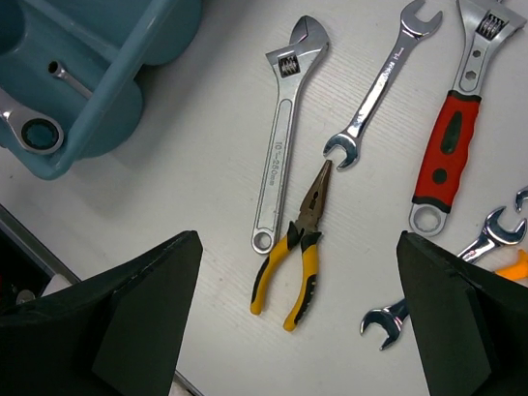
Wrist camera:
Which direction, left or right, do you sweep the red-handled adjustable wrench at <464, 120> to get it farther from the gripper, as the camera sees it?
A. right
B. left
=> A. right
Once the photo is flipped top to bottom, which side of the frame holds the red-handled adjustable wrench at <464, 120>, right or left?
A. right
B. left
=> A. right
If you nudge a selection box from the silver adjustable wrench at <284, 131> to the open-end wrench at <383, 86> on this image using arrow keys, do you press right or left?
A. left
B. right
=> B. right
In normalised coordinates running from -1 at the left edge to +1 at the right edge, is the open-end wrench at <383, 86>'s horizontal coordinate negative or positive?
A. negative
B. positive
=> B. positive
